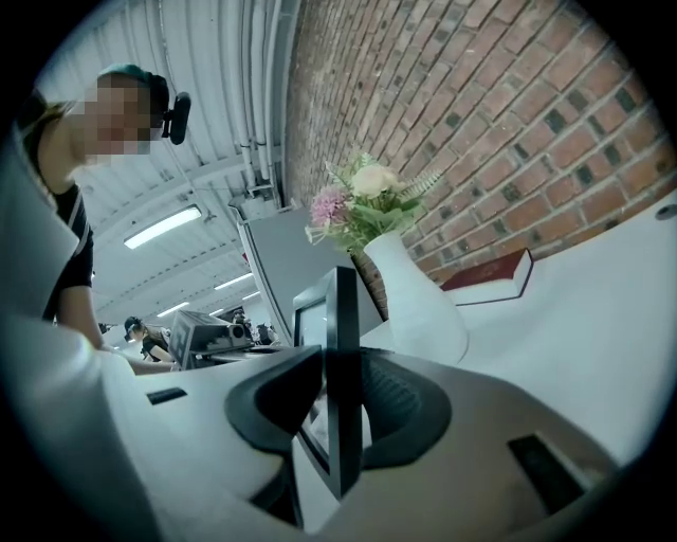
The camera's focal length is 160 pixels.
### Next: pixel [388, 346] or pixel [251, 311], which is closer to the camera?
That's pixel [388, 346].

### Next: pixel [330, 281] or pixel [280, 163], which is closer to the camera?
That's pixel [330, 281].

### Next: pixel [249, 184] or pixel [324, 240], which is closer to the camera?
That's pixel [324, 240].

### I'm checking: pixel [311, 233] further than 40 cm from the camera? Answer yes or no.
no

